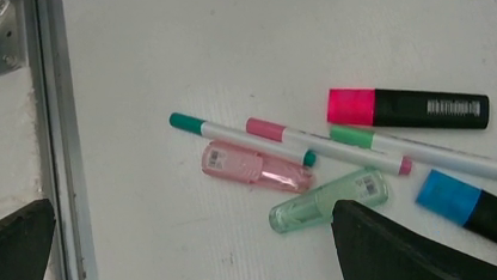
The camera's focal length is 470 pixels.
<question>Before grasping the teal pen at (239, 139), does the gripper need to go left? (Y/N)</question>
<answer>N</answer>
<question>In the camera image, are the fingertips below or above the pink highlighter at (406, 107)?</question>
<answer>In the camera image, the fingertips are below the pink highlighter at (406, 107).</answer>
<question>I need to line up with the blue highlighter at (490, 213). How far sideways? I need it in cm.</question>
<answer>18.6 cm right, roughly.</answer>
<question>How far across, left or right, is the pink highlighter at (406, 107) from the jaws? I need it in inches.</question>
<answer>Roughly 5.8 in right for the pink highlighter at (406, 107).</answer>
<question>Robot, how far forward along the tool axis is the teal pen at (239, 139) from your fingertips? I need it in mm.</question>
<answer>Roughly 162 mm.</answer>
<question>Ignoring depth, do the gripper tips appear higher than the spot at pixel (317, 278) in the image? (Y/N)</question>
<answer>Y.</answer>
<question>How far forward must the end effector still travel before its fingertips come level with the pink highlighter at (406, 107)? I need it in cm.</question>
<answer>Something like 14.8 cm.</answer>
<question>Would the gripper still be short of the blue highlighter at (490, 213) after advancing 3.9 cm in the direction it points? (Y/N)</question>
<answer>Y</answer>
